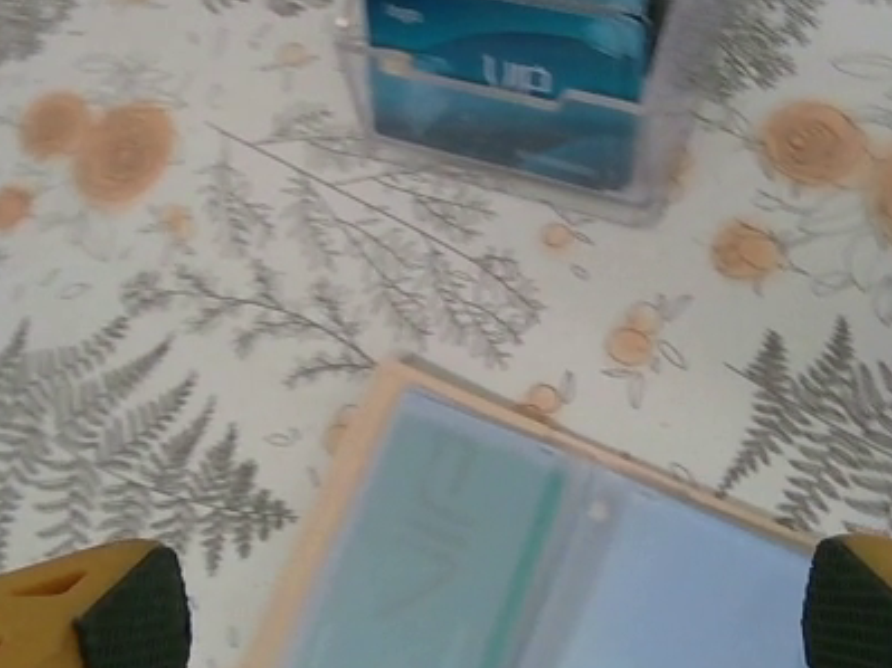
Operator: For a student exercise: find the displacement, in the gripper frame, from the fingertips to the teal credit card at (403, 655).
Robot: 1.0 in left, 5.4 in down and 4.1 in forward to reach the teal credit card at (403, 655).
